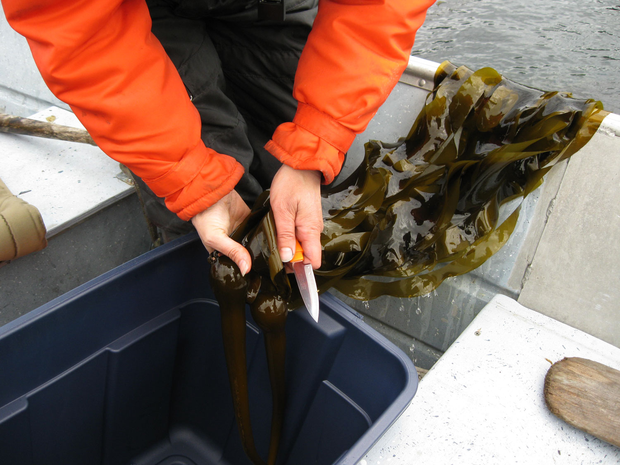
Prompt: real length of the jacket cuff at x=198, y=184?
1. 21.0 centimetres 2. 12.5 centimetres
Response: 2

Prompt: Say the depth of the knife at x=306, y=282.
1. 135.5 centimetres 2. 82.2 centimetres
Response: 2

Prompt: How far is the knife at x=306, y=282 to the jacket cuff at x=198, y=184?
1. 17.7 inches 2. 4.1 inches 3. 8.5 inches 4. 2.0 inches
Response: 3

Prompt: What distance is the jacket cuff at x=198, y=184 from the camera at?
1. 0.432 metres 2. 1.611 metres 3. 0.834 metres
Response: 3

